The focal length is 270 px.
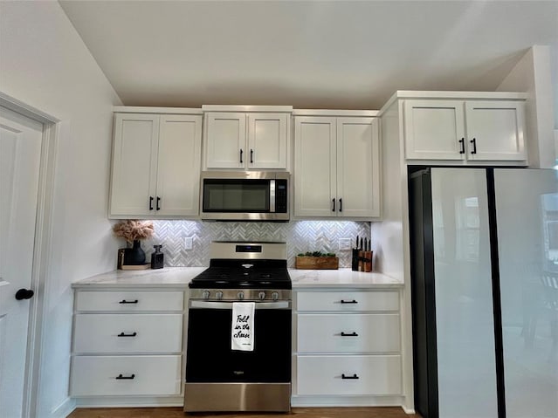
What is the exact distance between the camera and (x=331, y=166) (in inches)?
97.7

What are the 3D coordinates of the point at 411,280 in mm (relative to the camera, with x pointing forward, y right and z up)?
(2010, 984, -531)

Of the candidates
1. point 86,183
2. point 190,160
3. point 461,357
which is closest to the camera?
point 461,357

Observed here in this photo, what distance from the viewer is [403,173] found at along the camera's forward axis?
6.86 ft

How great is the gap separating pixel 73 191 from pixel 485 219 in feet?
9.33

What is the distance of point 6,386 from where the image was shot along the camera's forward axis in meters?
1.54

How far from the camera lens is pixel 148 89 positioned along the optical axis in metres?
2.46

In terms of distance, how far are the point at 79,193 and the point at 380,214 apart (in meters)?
2.43

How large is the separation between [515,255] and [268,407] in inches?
76.9

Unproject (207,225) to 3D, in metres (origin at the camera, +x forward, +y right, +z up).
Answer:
(2.71, -0.72, -0.17)

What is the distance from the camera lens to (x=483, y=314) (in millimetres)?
1762

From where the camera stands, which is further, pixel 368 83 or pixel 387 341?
pixel 368 83

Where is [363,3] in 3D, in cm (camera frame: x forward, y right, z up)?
(183, 57, 139)

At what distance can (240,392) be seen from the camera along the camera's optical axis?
1875mm

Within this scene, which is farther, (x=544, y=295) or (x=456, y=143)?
(x=456, y=143)

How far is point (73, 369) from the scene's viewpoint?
190cm

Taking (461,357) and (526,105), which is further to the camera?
(526,105)

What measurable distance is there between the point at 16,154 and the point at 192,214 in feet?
3.95

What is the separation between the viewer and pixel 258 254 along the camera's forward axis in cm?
257

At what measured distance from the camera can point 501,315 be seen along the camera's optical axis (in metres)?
1.76

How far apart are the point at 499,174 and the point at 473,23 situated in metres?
1.12

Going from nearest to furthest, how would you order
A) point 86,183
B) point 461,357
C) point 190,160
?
point 461,357 → point 86,183 → point 190,160

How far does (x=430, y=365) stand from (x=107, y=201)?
110 inches
